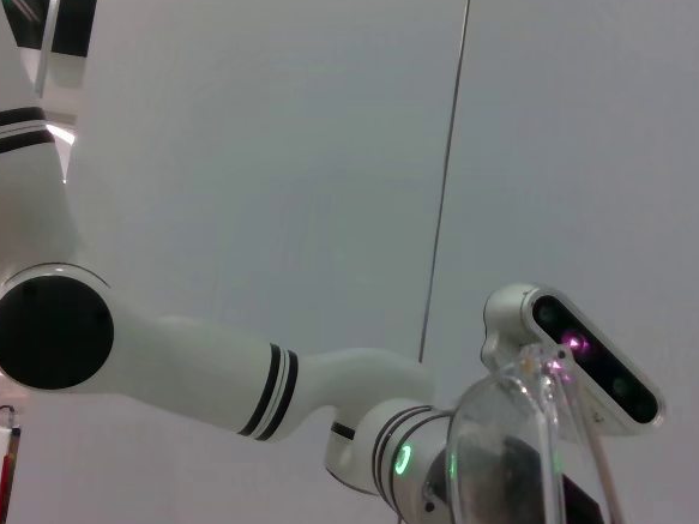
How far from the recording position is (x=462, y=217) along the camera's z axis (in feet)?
2.73

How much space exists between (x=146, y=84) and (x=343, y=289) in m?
0.32

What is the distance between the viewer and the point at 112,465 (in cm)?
73.6

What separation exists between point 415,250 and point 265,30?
311mm

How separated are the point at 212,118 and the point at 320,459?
1.299ft

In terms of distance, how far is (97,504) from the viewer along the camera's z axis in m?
0.73

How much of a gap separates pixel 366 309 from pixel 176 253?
0.713ft

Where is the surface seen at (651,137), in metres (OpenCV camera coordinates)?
(0.361, -0.149, 0.871)

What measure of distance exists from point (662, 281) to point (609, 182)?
0.421 ft

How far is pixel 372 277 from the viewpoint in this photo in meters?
0.81

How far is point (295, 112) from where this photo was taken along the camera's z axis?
32.99 inches

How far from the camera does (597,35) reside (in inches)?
34.91

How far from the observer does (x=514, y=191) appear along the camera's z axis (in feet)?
2.77

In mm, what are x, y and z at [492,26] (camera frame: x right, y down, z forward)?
(172, -283, 875)

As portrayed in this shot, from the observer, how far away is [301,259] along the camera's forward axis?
0.81m

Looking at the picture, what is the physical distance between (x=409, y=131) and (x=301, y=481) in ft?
1.34

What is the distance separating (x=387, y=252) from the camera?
81.8 centimetres

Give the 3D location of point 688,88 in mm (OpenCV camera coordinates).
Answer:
(412, -211, 885)
